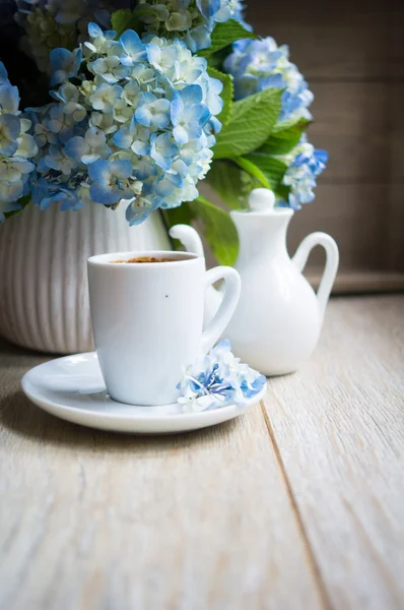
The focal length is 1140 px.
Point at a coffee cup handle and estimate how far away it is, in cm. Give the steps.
Location: (224, 304)
Endpoints: (205, 353), (229, 267)
Size in pixels = √((229 - 205)² + (353 - 267)²) = 89 px
True size ≈ 4.8 cm
Distance = focal length · true size / size in pixels = 1140 · 4.8 / 89 = 61.5 cm
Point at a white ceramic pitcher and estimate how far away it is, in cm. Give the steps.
Location: (272, 288)
Endpoints: (254, 190), (288, 371)
Size in pixels = √((288 - 254)² + (371 - 190)²) = 184 px
True size ≈ 10.9 cm
Distance = focal length · true size / size in pixels = 1140 · 10.9 / 184 = 67.5 cm
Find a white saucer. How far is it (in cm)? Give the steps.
Location: (101, 411)
Endpoints: (21, 382), (245, 411)
Size in pixels = √((245 - 21)² + (411 - 382)²) = 226 px
True size ≈ 11.5 cm
Distance = focal length · true size / size in pixels = 1140 · 11.5 / 226 = 58.0 cm
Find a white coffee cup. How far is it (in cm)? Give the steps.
Location: (153, 320)
Endpoints: (117, 400), (184, 253)
Size in pixels = √((184 - 117)² + (400 - 253)²) = 162 px
True size ≈ 8.2 cm
Distance = focal length · true size / size in pixels = 1140 · 8.2 / 162 = 57.7 cm
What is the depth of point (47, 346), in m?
0.723
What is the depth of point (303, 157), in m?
0.731
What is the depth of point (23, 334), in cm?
72.7
